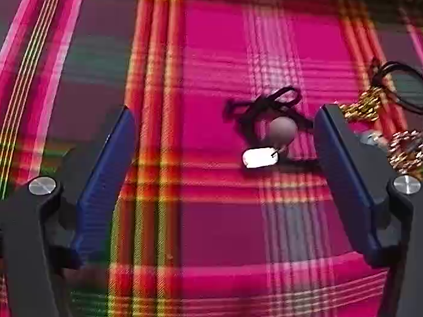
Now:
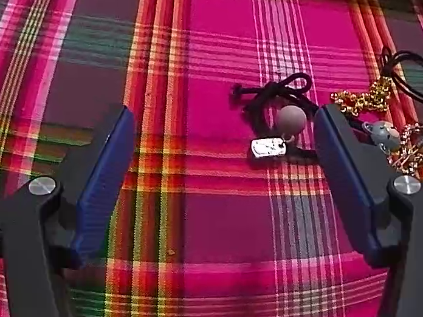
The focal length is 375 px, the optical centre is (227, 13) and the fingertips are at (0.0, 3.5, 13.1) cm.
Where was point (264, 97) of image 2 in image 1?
[256, 110]
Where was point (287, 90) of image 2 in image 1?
[278, 103]
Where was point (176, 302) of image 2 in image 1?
[175, 303]
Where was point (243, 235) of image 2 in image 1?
[237, 241]
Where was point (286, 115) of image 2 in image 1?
[277, 127]
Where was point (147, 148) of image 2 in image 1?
[146, 160]
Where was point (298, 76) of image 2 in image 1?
[289, 89]
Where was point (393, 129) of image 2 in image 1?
[382, 137]
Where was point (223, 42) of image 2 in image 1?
[216, 59]
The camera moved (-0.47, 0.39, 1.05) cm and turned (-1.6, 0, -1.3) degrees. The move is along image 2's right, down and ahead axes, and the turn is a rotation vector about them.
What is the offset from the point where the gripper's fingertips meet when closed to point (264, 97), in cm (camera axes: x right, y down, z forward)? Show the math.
Same point in image 1: (256, 110)
Lens distortion: too large to triangulate
Depth by eye ≈ 18.6 cm
Right of the camera = (x - centre x) · depth / focal length = (264 - 227) · 18.6 / 375 = 1.8 cm
Down from the camera = (y - centre y) · depth / focal length = (97 - 13) · 18.6 / 375 = 4.2 cm
From the fingertips = (right, down, depth) - fingertips = (1.8, 4.2, 18.6) - (0.0, 3.5, 13.1) = (1.8, 0.7, 5.5) cm
Between the fingers? no
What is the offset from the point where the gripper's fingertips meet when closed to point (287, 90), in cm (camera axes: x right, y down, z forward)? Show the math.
Same point in image 1: (278, 103)
Lens distortion: too large to triangulate
Depth by eye ≈ 19.1 cm
Right of the camera = (x - centre x) · depth / focal length = (287 - 227) · 19.1 / 375 = 3.1 cm
Down from the camera = (y - centre y) · depth / focal length = (90 - 13) · 19.1 / 375 = 3.9 cm
From the fingertips = (right, down, depth) - fingertips = (3.1, 3.9, 19.1) - (0.0, 3.5, 13.1) = (3.1, 0.4, 6.0) cm
Between the fingers? no
